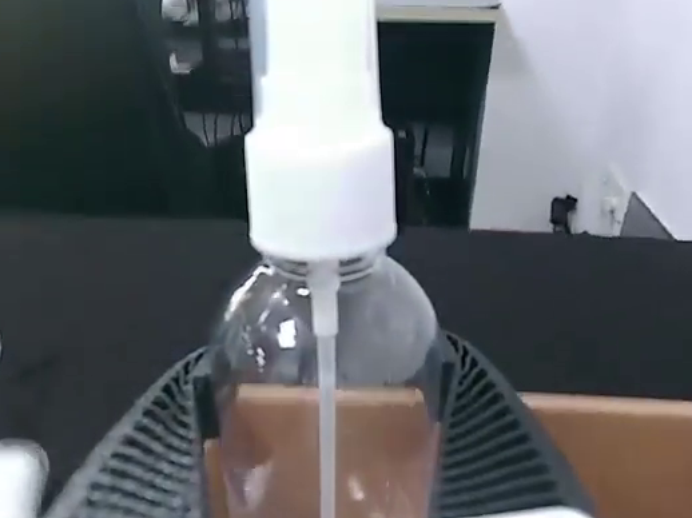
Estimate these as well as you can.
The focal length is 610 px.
> Which is nearer in depth, the spot at pixel 86,88 or the spot at pixel 504,92? Answer in JSON.
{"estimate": "spot at pixel 86,88"}
> The spot at pixel 548,98: how much farther than the spot at pixel 609,473 (cm)? Answer in JSON.
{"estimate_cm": 128.8}
